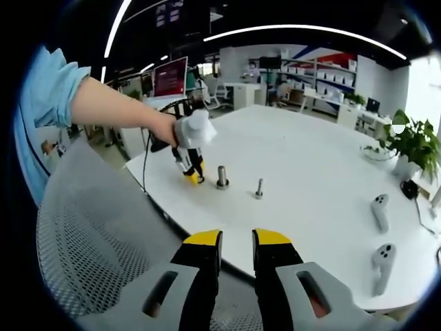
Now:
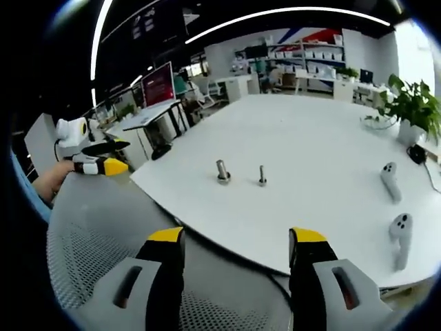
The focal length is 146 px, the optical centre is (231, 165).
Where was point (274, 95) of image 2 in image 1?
[280, 109]
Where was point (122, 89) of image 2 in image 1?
[132, 73]
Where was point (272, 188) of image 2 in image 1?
[267, 202]
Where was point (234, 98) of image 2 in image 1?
[240, 104]
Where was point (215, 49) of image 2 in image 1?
[230, 52]
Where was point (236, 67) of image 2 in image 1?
[247, 74]
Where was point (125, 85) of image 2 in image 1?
[135, 69]
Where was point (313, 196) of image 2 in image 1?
[306, 216]
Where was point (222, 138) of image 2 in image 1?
[224, 143]
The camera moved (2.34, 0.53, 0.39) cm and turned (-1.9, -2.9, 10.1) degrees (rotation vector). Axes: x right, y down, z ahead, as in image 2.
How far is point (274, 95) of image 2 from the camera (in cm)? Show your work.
In image 1: (280, 109)
Lens distortion: too large to triangulate
Depth ≈ 108.1 cm
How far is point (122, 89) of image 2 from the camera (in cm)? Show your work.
In image 1: (132, 73)
Lens distortion: too large to triangulate
Depth ≈ 378.5 cm
